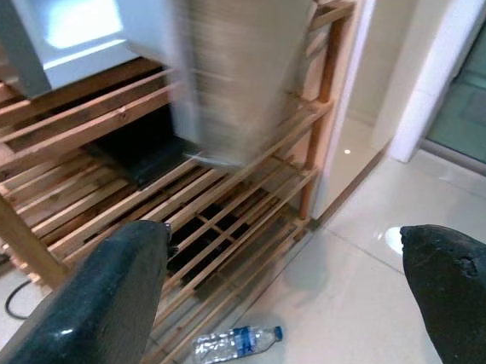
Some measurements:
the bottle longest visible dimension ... 0.214 m
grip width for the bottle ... 0.064 m
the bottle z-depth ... 0.773 m
